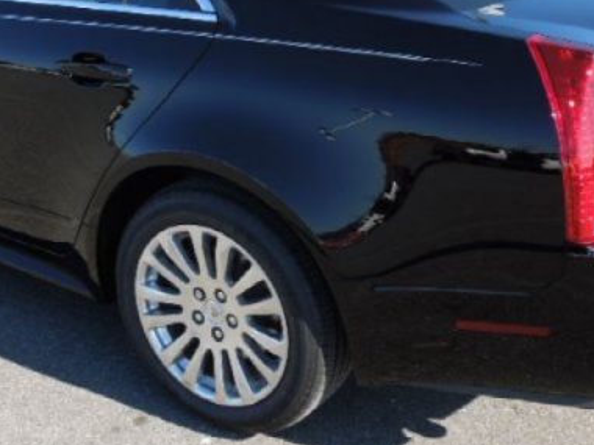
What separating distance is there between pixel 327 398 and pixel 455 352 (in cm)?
53

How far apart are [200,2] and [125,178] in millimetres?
575

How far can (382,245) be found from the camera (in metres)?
2.59

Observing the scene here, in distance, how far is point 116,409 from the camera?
125 inches

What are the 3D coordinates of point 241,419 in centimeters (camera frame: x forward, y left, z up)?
(304, 17, -58)

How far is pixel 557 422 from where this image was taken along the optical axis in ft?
10.5

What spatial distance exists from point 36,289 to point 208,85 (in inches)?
59.1

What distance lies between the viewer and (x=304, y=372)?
112 inches

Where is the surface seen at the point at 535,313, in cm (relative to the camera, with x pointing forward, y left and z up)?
(253, -57, -22)

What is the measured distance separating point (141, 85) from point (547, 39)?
45.1 inches

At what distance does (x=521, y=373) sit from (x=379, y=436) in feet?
2.06

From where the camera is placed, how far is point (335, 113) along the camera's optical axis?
259 cm

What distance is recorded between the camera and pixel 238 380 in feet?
9.87

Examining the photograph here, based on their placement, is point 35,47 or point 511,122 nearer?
point 511,122

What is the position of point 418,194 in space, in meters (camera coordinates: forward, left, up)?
(2.53, -0.30, 0.07)

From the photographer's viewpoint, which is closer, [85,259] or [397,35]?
[397,35]

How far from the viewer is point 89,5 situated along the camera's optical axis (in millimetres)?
3098

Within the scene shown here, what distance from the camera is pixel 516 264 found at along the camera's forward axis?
2493 mm

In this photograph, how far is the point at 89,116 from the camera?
3.03 meters

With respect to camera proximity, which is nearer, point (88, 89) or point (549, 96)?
point (549, 96)

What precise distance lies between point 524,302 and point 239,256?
31.7 inches
